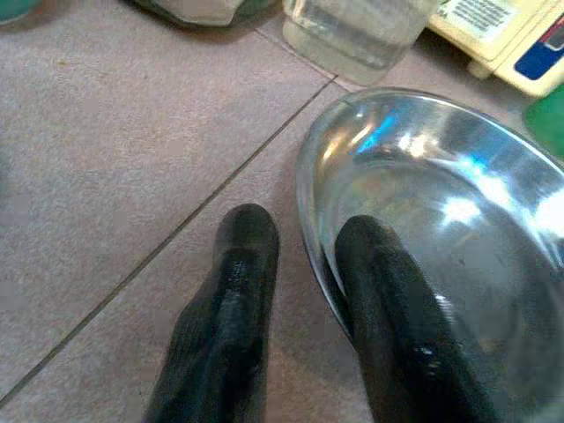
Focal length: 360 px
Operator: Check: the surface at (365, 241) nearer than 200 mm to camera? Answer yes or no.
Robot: yes
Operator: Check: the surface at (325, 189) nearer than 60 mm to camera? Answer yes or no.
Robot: no
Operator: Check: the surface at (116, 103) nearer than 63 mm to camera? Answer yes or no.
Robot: no
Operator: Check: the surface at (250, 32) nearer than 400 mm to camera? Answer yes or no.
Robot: yes
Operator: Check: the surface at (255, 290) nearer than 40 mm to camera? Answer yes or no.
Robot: no
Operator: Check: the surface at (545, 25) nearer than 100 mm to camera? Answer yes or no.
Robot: no
